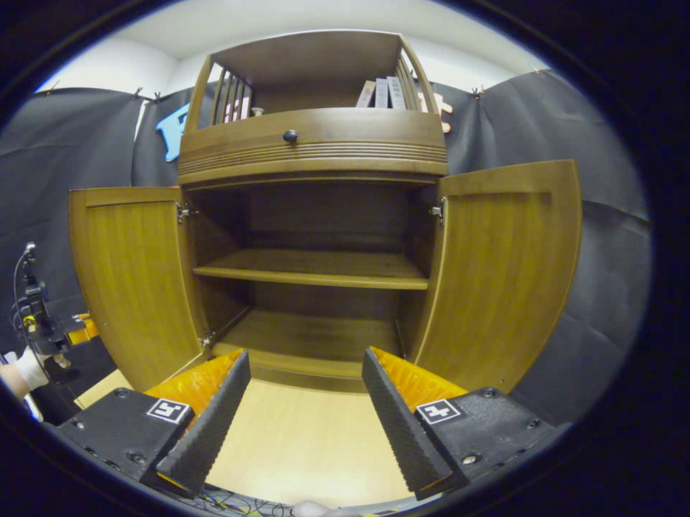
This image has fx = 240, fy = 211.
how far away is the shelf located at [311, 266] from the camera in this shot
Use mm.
The shelf located at [311, 266] sits about 522 mm away.

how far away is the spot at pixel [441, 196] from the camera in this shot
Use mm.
The spot at pixel [441, 196] sits about 370 mm away.

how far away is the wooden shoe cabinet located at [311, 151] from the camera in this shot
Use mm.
The wooden shoe cabinet located at [311, 151] sits about 373 mm away.

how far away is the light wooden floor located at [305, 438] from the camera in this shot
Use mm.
The light wooden floor located at [305, 438] sits about 365 mm away.

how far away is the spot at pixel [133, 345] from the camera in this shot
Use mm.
The spot at pixel [133, 345] sits about 264 mm away.

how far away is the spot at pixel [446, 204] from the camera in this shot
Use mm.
The spot at pixel [446, 204] sits about 355 mm away.

